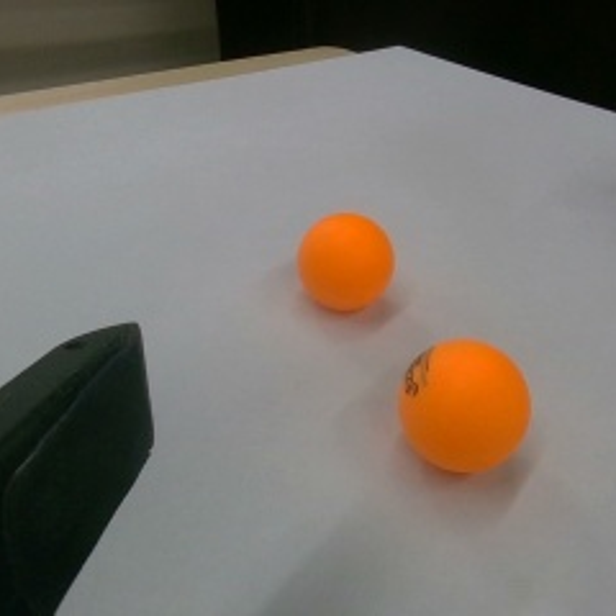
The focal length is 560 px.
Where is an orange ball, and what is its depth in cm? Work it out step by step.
Location: (465, 404)
Opposite edges: (399, 405), (530, 405)
Apparent span = 530 - 399 = 131 px
True span ≈ 3.8 cm
Distance from the camera = focal length * true span / apparent span = 560 * 3.8 / 131 = 16.2 cm
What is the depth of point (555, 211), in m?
0.334
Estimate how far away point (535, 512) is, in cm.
16.8
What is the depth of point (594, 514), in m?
0.170
